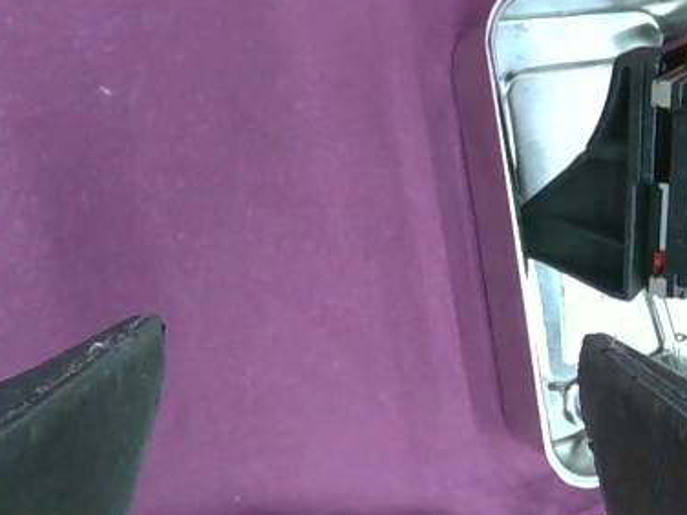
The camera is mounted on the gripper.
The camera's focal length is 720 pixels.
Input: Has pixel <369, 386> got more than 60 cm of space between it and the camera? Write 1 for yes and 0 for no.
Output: 0
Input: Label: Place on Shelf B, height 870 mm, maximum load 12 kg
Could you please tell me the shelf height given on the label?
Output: The shelf height given on the label is 870 mm.
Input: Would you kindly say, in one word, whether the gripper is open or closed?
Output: Open
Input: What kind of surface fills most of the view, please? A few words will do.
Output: A purple cloth-like surface
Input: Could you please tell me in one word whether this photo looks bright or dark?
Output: Bright
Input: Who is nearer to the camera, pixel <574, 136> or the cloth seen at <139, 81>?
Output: the cloth seen at <139, 81>
